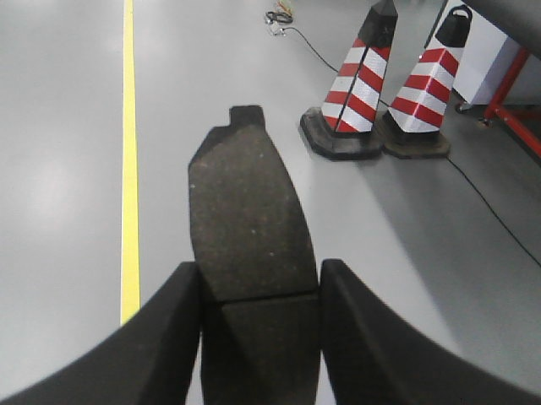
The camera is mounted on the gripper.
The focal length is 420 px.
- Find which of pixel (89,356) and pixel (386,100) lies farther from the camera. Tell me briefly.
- Farther: pixel (386,100)
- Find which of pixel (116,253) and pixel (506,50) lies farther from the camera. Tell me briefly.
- Farther: pixel (506,50)
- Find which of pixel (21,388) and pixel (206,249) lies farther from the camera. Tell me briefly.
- Farther: pixel (21,388)
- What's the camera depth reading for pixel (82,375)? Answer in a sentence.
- The camera is 7.2 centimetres from pixel (82,375).
